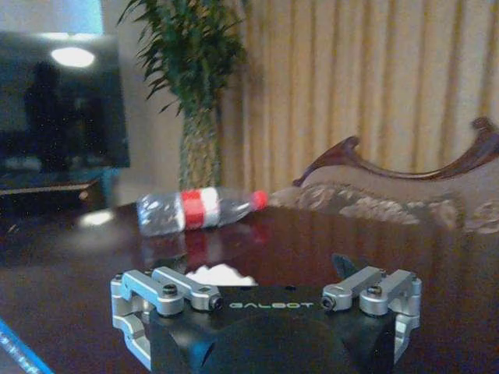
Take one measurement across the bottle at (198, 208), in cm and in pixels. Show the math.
Real span ≈ 21.4 cm
Endpoints: (138, 216), (267, 201)
Apparent span = √((267 - 138)² + (216 - 201)²) = 130 px
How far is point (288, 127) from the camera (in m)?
2.45
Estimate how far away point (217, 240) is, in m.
0.44
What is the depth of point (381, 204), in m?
1.39
